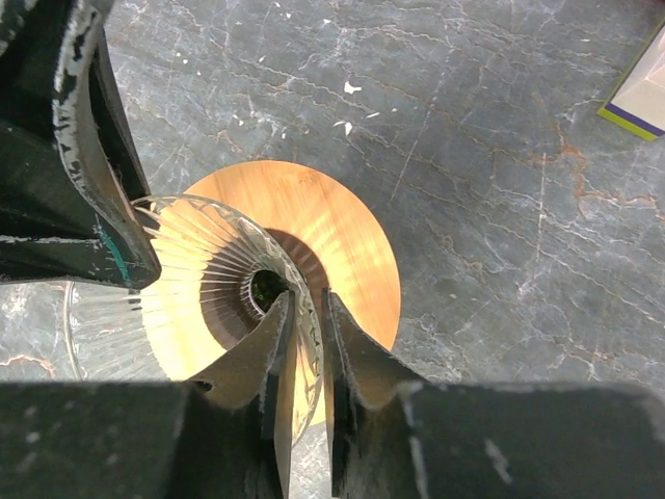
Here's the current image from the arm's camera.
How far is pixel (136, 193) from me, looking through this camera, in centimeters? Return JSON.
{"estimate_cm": 14.6}
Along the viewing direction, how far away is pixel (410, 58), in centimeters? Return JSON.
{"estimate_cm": 27.6}
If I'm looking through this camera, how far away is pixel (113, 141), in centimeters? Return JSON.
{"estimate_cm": 12.7}
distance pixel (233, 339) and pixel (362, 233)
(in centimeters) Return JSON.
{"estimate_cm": 7.5}
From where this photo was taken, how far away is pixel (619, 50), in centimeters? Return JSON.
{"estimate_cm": 25.5}
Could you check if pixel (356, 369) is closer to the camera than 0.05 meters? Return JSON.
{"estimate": false}
